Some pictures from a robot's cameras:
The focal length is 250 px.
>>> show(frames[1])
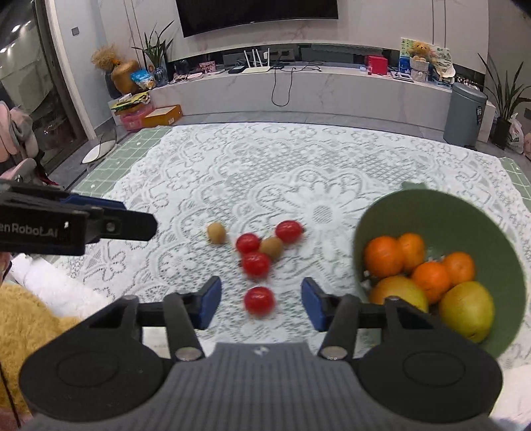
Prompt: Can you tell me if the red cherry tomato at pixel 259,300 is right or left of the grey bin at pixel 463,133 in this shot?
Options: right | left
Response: left

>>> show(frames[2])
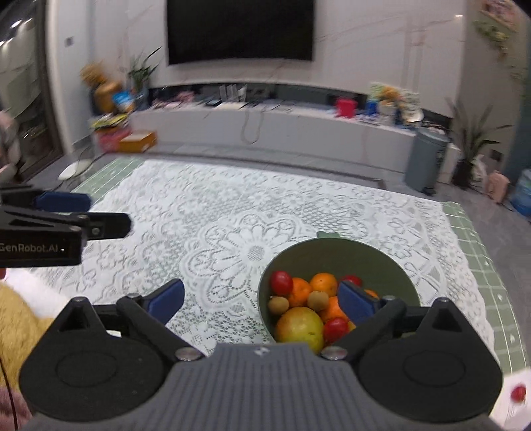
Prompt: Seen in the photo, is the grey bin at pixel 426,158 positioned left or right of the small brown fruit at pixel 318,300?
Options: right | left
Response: right

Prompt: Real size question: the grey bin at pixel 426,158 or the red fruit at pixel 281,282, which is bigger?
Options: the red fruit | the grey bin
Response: the grey bin

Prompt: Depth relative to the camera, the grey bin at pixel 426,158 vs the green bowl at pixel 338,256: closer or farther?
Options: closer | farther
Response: farther

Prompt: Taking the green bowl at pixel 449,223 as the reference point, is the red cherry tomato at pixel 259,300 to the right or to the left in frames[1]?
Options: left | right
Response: left

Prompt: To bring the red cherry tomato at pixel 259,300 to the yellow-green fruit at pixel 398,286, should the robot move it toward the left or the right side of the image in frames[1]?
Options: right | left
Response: right

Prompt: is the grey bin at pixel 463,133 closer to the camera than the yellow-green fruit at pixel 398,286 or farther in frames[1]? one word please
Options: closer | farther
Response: farther

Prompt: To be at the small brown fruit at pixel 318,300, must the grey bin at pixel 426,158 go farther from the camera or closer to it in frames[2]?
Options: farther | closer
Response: closer

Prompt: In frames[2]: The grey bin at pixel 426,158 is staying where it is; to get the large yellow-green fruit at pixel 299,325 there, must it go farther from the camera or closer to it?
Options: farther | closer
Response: farther

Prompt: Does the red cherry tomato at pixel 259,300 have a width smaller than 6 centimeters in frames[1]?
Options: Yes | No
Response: Yes

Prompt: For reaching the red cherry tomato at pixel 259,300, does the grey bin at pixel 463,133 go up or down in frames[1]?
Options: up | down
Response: down

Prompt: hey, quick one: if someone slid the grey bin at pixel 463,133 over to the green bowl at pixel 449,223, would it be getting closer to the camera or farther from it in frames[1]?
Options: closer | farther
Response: closer

